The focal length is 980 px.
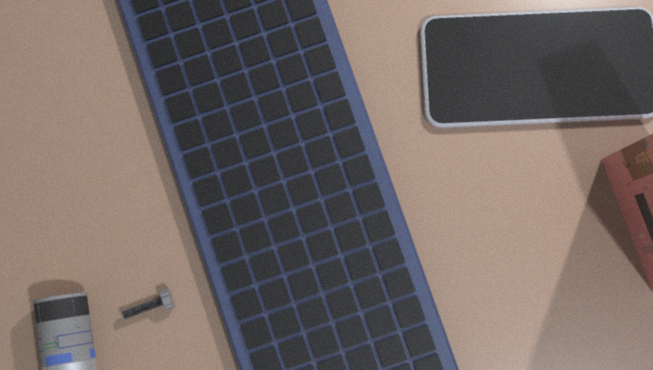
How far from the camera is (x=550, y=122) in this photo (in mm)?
639

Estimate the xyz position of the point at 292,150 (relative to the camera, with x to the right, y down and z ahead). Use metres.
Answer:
(-0.022, -0.022, 0.627)

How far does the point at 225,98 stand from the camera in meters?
0.634

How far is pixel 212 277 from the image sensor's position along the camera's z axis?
0.621m

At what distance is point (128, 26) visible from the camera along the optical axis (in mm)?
639

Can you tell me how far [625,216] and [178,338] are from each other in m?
0.299

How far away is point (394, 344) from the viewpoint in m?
0.613

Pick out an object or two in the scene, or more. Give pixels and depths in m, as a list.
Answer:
- phone (537,67): 0.642 m

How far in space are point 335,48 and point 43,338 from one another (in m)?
0.257

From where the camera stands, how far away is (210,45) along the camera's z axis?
635 mm

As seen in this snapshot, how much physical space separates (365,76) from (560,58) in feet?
0.419

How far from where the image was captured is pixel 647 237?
0.606m

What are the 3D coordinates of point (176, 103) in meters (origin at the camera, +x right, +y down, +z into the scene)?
(-0.096, -0.052, 0.630)

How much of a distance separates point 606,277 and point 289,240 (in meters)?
0.206

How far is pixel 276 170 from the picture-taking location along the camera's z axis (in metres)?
0.626
